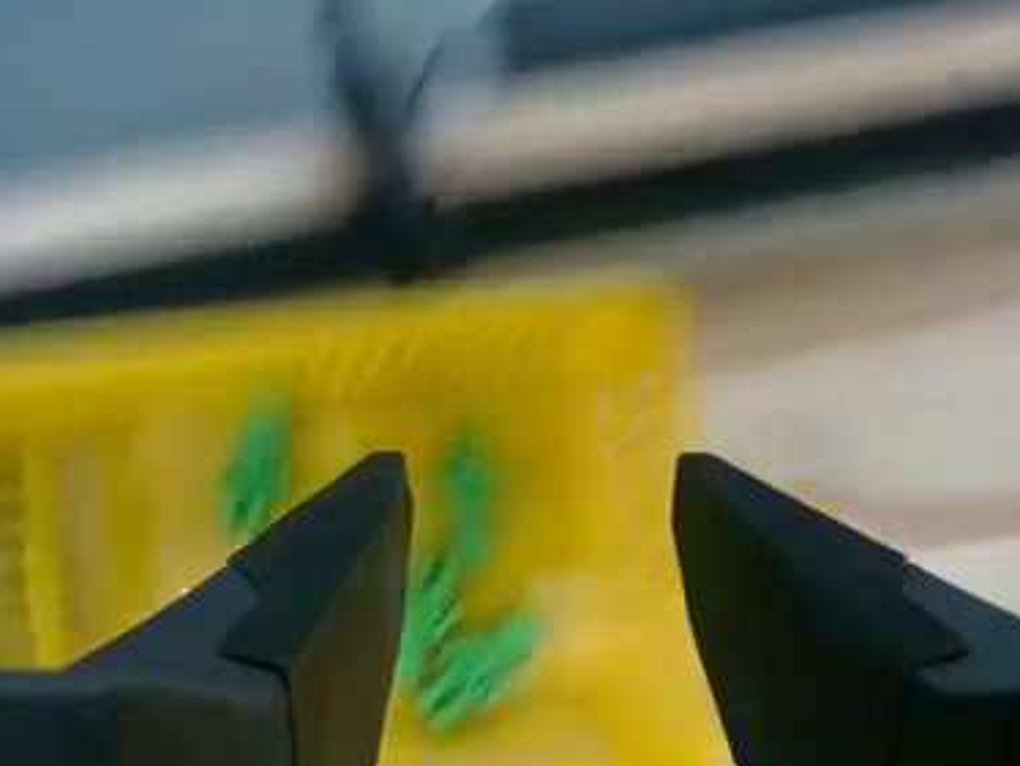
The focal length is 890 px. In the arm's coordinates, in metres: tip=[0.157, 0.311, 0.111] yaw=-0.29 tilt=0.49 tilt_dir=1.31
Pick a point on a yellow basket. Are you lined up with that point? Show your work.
Yellow basket: at (75, 415)
Going straight down, the gripper lands at: (520, 485)
Gap right in the picture ≈ -0.104 m
Gap up in the picture ≈ 0.016 m
Picture right, in the arm's axes = (cos(yaw), sin(yaw)) = (cos(-0.29), sin(-0.29)) = (0.958, -0.286)
Picture up, in the arm's axes = (-sin(yaw), cos(yaw)) = (0.286, 0.958)
Move = gap right × picture right + gap up × picture up = -0.104 × (0.958, -0.286) + 0.016 × (0.286, 0.958) = (-0.095, 0.045) m
New position = tip + move = (0.157, 0.311) + (-0.095, 0.045) = (0.062, 0.356) m
Distance to move = √((-0.095)² + 0.045²) = 0.105 m
Lined up (within 0.02 m)? 0.105 ≥ 0.02, so no
